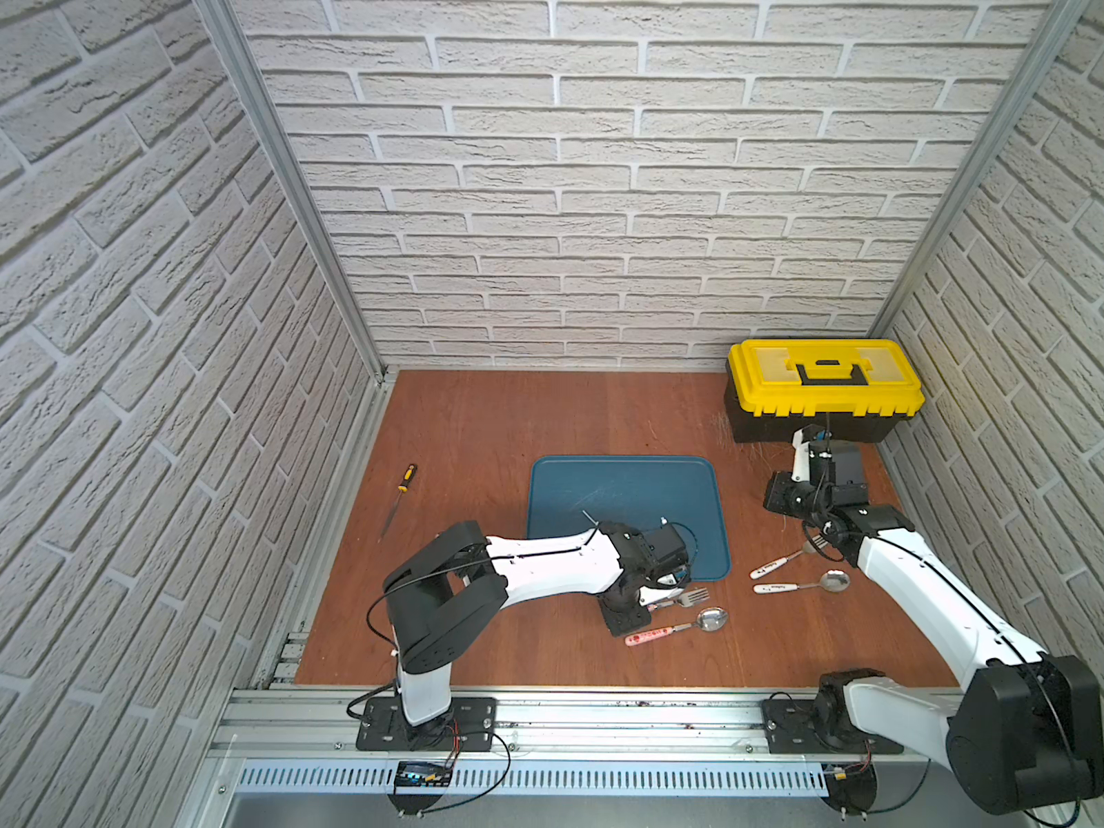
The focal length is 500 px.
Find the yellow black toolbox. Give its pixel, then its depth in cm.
(775, 389), 97.2 cm
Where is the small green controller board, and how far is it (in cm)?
(406, 773), 73.7 cm
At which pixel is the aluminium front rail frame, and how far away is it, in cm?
(559, 759), 73.4 cm
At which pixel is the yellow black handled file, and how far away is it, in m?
(408, 475), 1.031 m
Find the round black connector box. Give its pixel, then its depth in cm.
(857, 784), 72.2 cm
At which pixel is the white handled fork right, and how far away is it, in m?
(756, 573), 0.902 m
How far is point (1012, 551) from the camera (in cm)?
79.7
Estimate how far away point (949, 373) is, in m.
0.942
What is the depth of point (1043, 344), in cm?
74.0
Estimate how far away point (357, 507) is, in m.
0.997
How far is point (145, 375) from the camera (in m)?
0.606
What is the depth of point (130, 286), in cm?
58.3
